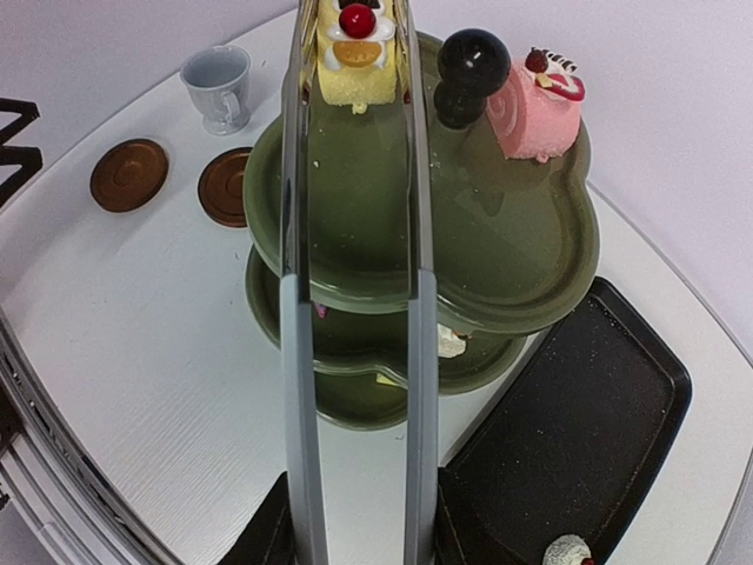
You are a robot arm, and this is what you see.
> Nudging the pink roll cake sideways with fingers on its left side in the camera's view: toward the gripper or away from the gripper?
away from the gripper
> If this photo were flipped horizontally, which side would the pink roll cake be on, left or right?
left
